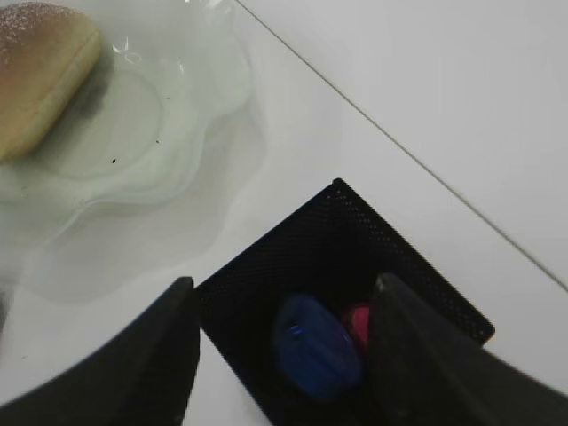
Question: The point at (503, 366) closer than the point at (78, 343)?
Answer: Yes.

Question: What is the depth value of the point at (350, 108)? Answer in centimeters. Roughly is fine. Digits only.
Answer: 31

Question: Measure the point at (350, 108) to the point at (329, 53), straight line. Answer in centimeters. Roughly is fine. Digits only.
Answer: 5

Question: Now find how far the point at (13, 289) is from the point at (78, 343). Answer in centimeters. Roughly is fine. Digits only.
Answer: 5

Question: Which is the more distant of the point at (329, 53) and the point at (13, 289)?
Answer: point at (329, 53)

